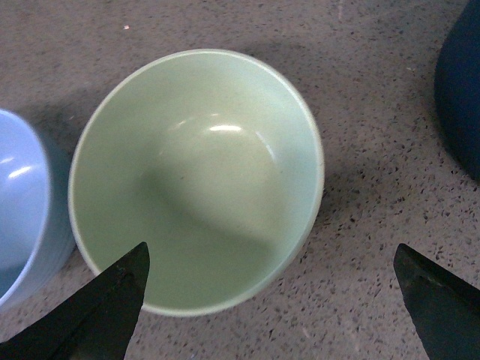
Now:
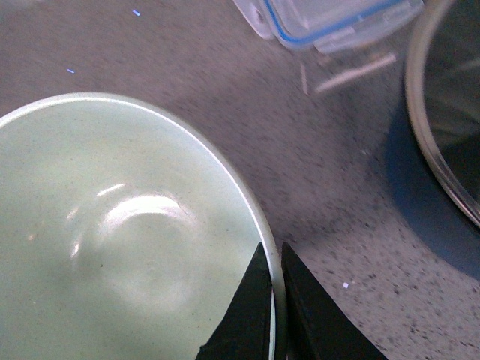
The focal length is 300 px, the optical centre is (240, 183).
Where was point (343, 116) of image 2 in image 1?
[390, 28]
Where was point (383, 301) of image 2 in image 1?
[410, 227]
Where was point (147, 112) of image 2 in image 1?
moved
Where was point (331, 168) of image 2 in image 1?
[370, 84]
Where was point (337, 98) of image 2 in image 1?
[386, 8]
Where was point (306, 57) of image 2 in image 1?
out of view
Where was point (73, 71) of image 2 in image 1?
out of view
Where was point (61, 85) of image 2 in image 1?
out of view
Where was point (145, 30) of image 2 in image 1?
out of view
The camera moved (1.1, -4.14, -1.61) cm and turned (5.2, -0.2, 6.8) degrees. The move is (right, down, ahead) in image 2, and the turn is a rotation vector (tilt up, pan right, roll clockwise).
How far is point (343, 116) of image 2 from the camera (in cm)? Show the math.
Match in image 1: (390, 28)
Lens distortion: small
Without the rotation = (390, 28) rotated by (-5.2, 0.2, -6.8) degrees = (368, 45)
Shift in y = 45 - 116 = -71 px
Pixels from centre = 45 - 183 = -138 px
Depth = (focal length * move down - pixels from centre * move ahead) / shift = (300 * (-4.14) - (-138) * (-1.61)) / (-71) = (-1242 - 222.18) / (-71) = -1464.18 / (-71) = 20.6 cm
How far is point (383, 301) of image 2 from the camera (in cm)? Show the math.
Match in image 1: (410, 227)
Lens distortion: small
Without the rotation = (410, 227) rotated by (-5.2, 0.2, -6.8) degrees = (420, 234)
Shift in y = 234 - 301 = -67 px
Pixels from centre = 234 - 183 = 51 px
Depth = (focal length * move down - pixels from centre * move ahead) / shift = (300 * (-4.14) - 51 * (-1.61)) / (-67) = (-1242 - (-82.11)) / (-67) = -1159.89 / (-67) = 17.3 cm
